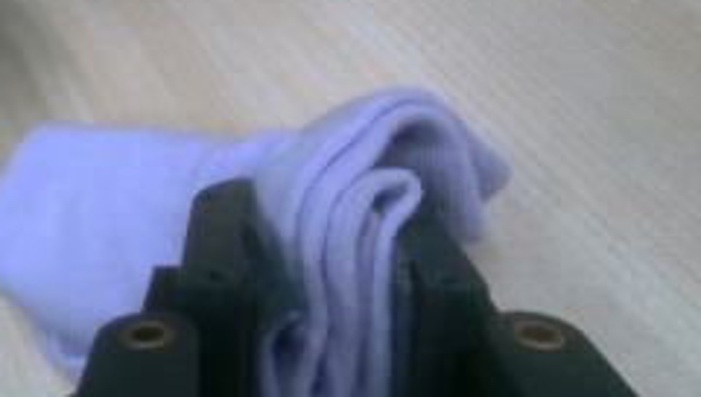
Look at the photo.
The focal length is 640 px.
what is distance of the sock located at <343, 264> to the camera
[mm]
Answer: Roughly 78 mm.
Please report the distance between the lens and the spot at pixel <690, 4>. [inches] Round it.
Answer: Roughly 5 in.
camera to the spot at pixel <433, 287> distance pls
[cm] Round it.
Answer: Roughly 7 cm.
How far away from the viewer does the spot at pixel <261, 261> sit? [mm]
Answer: Roughly 81 mm.
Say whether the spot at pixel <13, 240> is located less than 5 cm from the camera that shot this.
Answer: No.
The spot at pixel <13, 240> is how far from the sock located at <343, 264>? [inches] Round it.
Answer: Roughly 2 in.
